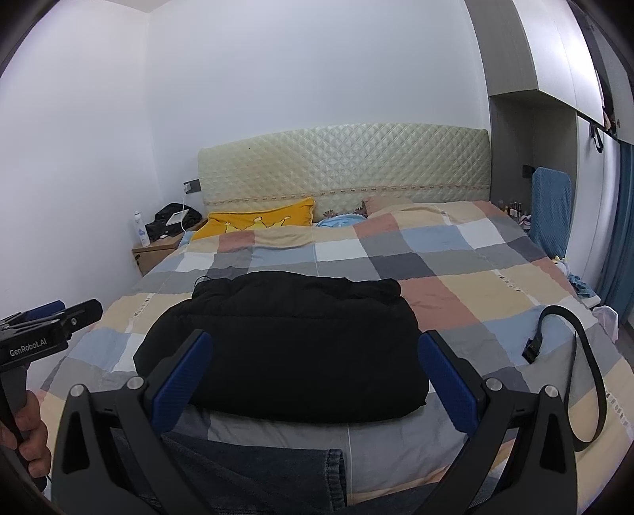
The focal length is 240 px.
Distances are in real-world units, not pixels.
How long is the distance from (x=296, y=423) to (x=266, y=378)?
10.5 cm

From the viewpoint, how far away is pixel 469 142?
1.054 meters

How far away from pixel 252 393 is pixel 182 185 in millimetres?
1627

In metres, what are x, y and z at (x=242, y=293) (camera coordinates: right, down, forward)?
(-0.144, 0.065, 0.474)

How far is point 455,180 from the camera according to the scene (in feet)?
3.810

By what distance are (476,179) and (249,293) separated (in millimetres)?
1376

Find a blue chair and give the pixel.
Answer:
[551, 210]

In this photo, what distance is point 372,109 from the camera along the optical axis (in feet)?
3.783

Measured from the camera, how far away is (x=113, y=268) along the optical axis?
1.116 m

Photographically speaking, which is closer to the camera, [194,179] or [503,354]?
[503,354]

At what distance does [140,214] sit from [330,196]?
115.9cm

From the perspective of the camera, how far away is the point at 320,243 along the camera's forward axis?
1025 millimetres

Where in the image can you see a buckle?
[530, 351]

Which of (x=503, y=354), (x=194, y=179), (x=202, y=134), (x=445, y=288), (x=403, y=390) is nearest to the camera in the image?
(x=403, y=390)

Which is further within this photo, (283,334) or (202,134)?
(202,134)

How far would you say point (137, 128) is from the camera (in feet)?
3.939

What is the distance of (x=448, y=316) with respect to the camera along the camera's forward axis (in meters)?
0.546

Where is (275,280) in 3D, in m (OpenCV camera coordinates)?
(-0.081, 0.041, 0.513)

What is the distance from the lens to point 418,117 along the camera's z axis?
1.131 meters
